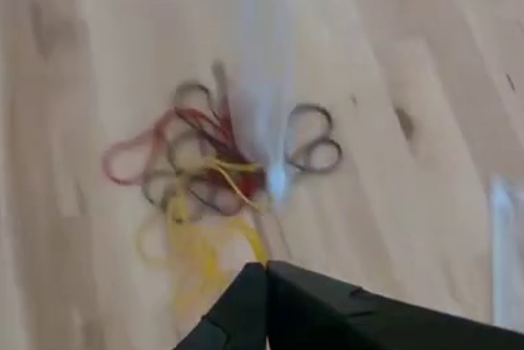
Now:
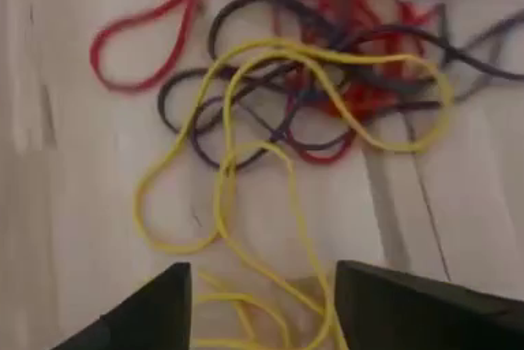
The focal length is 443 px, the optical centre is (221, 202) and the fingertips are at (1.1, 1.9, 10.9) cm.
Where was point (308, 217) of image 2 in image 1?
[225, 243]
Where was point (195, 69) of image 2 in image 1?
[161, 170]
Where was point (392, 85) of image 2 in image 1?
[259, 178]
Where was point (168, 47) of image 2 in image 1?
[146, 158]
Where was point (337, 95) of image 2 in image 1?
[234, 183]
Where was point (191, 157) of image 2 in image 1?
[163, 216]
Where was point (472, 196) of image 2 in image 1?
[300, 228]
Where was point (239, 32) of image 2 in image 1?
[184, 151]
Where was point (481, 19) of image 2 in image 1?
[299, 143]
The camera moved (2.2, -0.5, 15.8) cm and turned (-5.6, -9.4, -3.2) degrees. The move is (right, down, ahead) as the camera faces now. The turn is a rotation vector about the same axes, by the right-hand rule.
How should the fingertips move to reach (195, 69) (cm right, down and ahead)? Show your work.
In image 1: (161, 170)
Lens distortion: small
Corrected for the turn = (161, 170) rotated by (5.6, 9.4, 3.2) degrees = (237, 125)
Shift in y = 125 − 69 = 56 px
Pixels from centre = 125 − 202 = -77 px
Depth = (focal length × move down − pixels from centre × move ahead) ÷ shift = (443 × (-0.5) − (-77) × 15.8) ÷ 56 = (-221.5 − (-1216.6)) ÷ 56 = 995.1 ÷ 56 = 17.8 cm
Right of the camera = (x − centre x) × depth ÷ focal length = (195 − 221) × 17.8 ÷ 443 = -1.0 cm
Down from the camera = (y − centre y) × depth ÷ focal length = (69 − 202) × 17.8 ÷ 443 = -5.3 cm
Offset = (right, down, depth) − fingertips = (-1.0, -5.3, 17.8) − (1.1, 1.9, 10.9) = (-2.1, -7.2, 6.9) cm
Would the fingertips close on that exact spot? no
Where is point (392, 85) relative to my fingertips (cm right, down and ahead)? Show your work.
In image 1: (259, 178)
Lens distortion: small
Corrected for the turn = (259, 178) rotated by (5.6, 9.4, 3.2) degrees = (337, 137)
Shift in x = 337 − 392 = -55 px
Pixels from centre = 337 − 221 = 116 px
Depth = (focal length × move right − pixels from centre × move ahead) ÷ shift = (443 × 2.2 − 116 × 15.8) ÷ (-55) = (974.6 − 1832.8) ÷ (-55) = -858.2 ÷ (-55) = 15.6 cm
Right of the camera = (x − centre x) × depth ÷ focal length = (392 − 221) × 15.6 ÷ 443 = 6.0 cm
Down from the camera = (y − centre y) × depth ÷ focal length = (85 − 202) × 15.6 ÷ 443 = -4.1 cm
Offset = (right, down, depth) − fingertips = (6.0, -4.1, 15.6) − (1.1, 1.9, 10.9) = (4.9, -6.0, 4.7) cm
Would the fingertips close on that exact spot? no
